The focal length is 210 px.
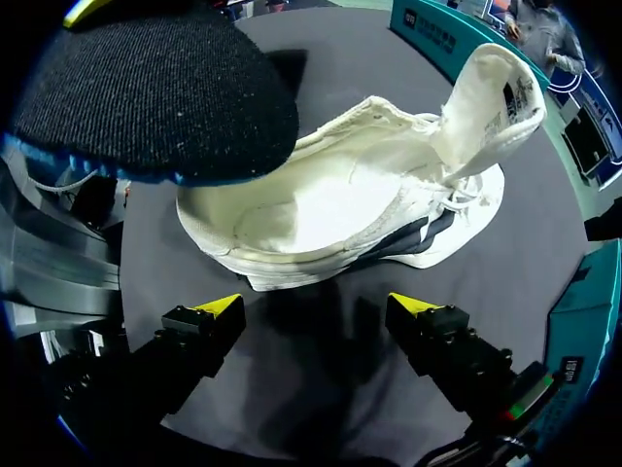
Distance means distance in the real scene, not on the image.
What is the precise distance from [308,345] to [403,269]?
110 millimetres

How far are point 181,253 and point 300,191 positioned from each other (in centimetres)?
15.2

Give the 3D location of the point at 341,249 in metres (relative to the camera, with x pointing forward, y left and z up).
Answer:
(0.099, -0.013, -0.012)

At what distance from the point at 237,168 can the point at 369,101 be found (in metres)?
0.081

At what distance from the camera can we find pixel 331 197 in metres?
0.163

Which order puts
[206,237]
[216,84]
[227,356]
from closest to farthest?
[216,84], [206,237], [227,356]

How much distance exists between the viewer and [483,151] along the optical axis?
5.5cm

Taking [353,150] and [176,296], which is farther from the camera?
[176,296]

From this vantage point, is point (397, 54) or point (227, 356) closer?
point (227, 356)

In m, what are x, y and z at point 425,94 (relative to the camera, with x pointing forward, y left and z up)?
(0.253, -0.179, 0.211)

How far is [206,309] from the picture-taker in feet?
0.257

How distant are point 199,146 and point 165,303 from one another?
0.223 metres

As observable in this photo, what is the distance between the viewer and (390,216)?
0.282 ft

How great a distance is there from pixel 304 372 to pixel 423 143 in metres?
0.209

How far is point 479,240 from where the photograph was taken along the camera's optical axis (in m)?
0.178

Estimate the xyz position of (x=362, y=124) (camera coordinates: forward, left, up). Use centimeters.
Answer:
(10.7, -2.7, 5.8)

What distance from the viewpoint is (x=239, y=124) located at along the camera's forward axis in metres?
0.048

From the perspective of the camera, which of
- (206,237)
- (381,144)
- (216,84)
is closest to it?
(216,84)

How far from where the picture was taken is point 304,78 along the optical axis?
27.0 cm

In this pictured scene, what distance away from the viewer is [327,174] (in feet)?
0.504

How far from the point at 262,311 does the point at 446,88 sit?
451 millimetres

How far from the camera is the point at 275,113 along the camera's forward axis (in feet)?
0.206

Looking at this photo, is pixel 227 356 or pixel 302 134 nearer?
pixel 227 356
